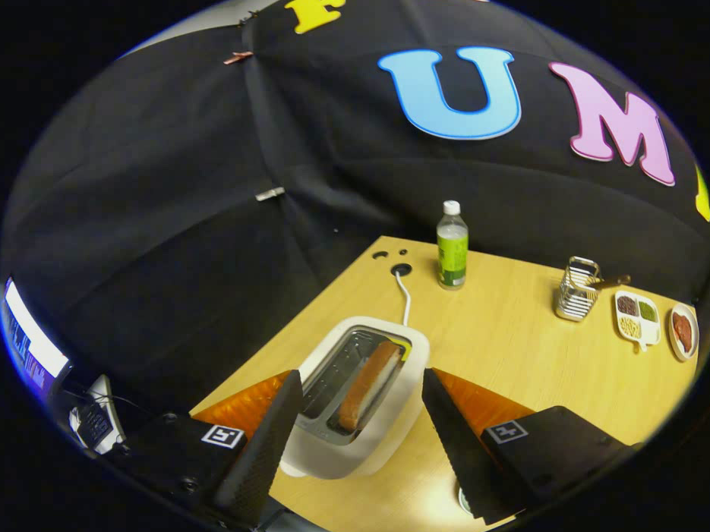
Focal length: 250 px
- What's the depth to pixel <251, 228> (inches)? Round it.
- Roughly 33 in.
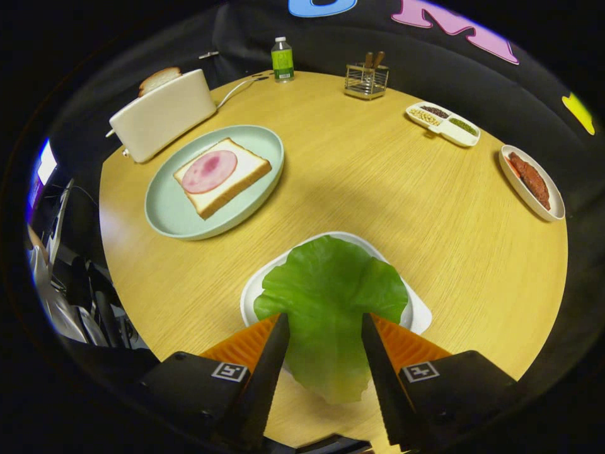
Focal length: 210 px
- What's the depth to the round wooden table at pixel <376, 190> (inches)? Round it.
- Roughly 9 in.
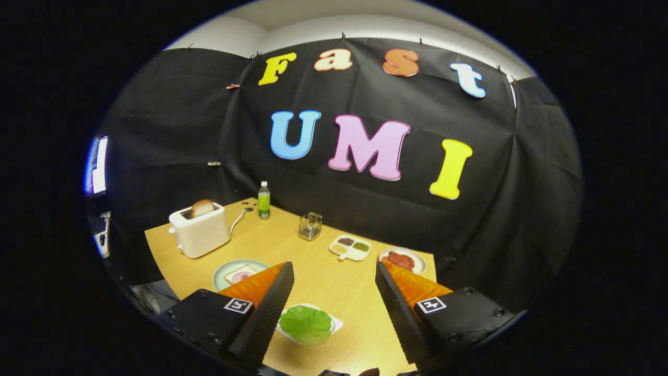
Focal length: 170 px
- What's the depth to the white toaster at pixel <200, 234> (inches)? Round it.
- Roughly 16 in.
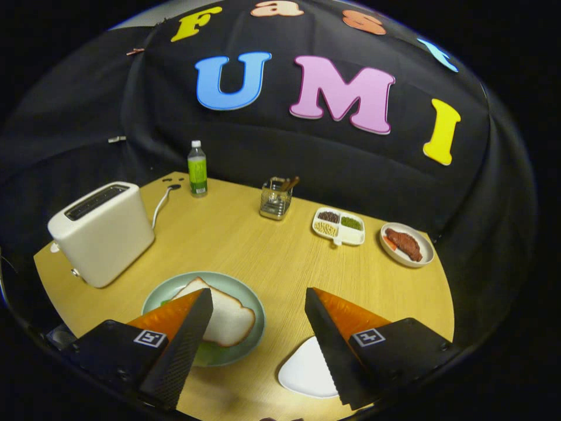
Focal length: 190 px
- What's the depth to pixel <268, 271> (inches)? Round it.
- Roughly 15 in.
